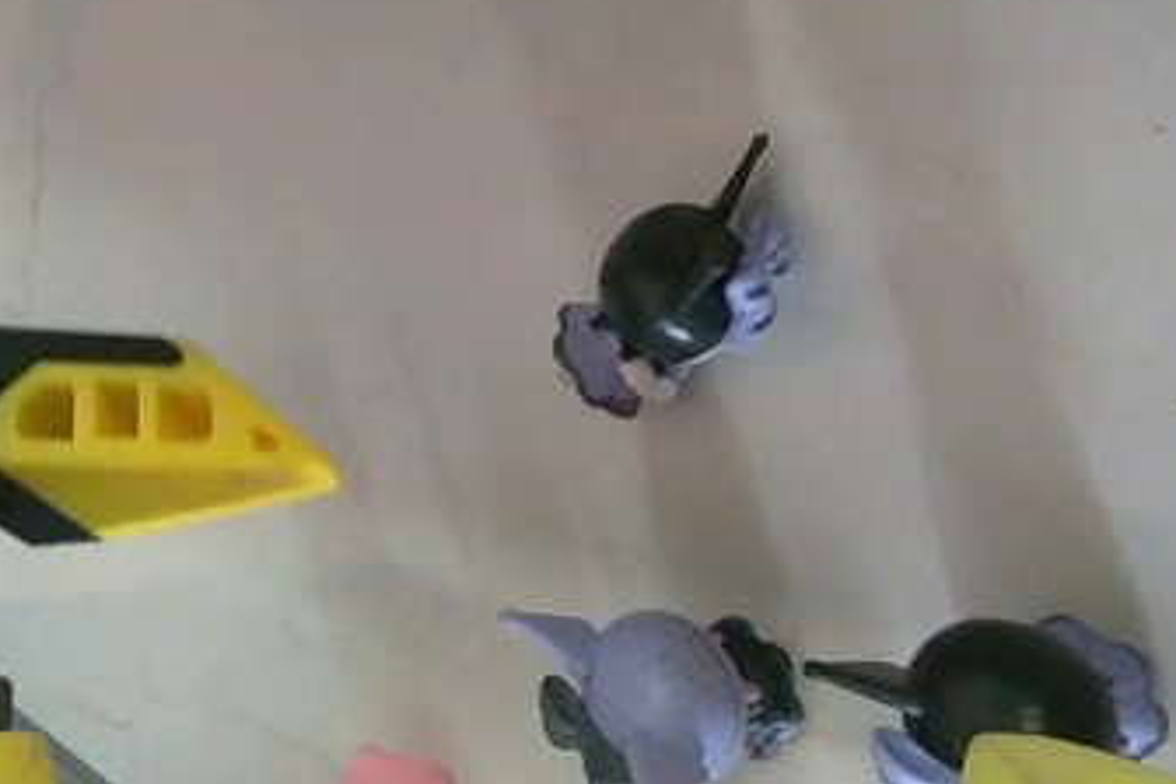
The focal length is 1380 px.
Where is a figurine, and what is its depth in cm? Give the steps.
Pixel: (687, 274)
Edge pixels: (561, 369), (780, 223)
Size in the image = sqrt((780 - 561)^2 + (369 - 223)^2) = 263 px
Actual size ≈ 5.8 cm
Depth = focal length * actual size / size in the image = 1380 * 5.8 / 263 = 30.4 cm
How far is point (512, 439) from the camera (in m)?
0.364
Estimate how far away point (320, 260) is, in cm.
41.9
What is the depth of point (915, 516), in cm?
28.6
